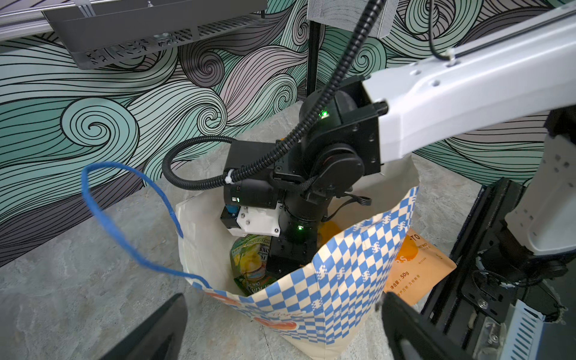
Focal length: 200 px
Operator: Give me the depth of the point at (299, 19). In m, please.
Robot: 0.728 m
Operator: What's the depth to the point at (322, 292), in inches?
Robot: 7.6 in
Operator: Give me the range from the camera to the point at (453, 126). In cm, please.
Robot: 15.2 cm
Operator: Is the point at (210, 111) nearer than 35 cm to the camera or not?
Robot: nope
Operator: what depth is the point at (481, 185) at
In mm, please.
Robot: 579 mm
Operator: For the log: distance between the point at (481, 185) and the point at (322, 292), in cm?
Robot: 66.5 cm
